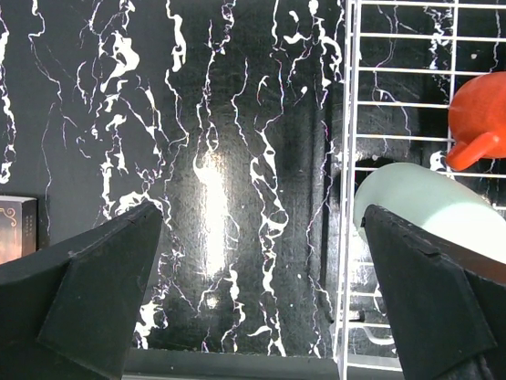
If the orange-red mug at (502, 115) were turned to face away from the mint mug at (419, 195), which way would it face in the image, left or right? Right.
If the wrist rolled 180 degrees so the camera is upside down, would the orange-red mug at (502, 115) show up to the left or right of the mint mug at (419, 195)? Left.
